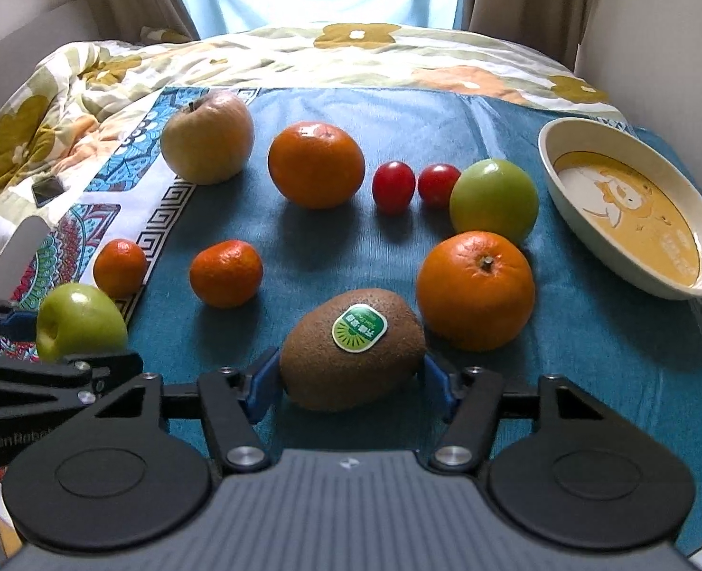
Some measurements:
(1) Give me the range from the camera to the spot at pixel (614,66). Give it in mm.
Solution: Approx. 813 mm.
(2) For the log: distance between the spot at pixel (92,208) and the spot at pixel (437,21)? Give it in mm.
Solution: Approx. 1603 mm.
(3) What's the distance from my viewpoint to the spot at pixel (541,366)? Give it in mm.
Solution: Approx. 163 mm.
